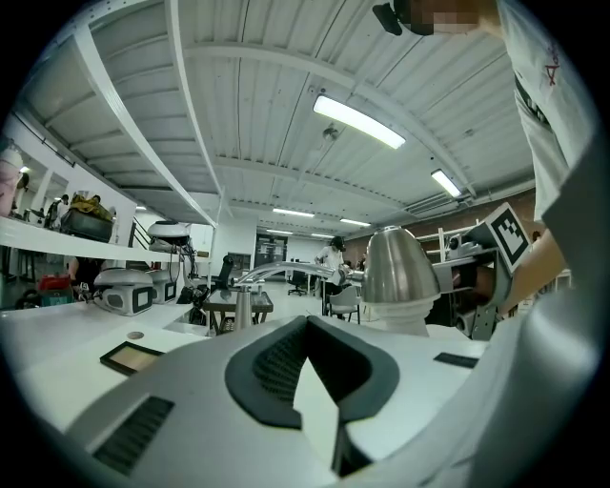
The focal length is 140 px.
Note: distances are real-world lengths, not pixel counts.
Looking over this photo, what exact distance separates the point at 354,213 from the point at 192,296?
15.363 ft

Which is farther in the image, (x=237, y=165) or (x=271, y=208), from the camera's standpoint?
(x=271, y=208)

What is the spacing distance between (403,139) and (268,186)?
2.898 metres

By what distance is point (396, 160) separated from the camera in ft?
6.898

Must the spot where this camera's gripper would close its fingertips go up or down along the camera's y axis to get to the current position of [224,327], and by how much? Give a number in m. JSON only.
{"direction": "down", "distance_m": 0.846}

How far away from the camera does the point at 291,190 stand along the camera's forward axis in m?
3.467

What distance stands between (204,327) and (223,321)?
40.1 centimetres

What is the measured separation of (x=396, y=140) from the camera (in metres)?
1.328

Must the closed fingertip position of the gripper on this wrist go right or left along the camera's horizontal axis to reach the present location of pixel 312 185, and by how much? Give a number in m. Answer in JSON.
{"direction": "right", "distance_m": 0.216}

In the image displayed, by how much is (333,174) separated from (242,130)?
1872 millimetres

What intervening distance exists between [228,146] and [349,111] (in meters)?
1.980

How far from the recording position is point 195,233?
4423 millimetres

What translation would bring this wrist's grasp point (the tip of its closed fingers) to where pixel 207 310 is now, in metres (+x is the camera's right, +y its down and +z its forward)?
(-0.813, 0.533, 0.908)

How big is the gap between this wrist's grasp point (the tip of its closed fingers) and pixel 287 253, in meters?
4.851

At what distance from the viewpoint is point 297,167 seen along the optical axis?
2.618 m

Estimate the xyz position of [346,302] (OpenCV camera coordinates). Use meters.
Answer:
(0.579, 0.811, 1.764)

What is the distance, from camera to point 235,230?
4.900m

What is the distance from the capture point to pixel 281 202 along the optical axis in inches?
166.72

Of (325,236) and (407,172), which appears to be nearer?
(407,172)

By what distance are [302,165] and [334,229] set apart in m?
2.885

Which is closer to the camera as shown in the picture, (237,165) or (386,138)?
(386,138)

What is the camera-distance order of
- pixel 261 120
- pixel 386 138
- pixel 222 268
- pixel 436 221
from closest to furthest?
pixel 386 138 < pixel 261 120 < pixel 222 268 < pixel 436 221

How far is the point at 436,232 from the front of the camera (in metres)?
3.319

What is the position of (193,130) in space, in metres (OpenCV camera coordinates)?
(-0.714, -0.727, 0.658)

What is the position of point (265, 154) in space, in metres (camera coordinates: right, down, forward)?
(-0.658, -1.538, 2.290)

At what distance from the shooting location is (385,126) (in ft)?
3.896

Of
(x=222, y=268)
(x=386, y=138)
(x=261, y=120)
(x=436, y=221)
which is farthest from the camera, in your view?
(x=436, y=221)
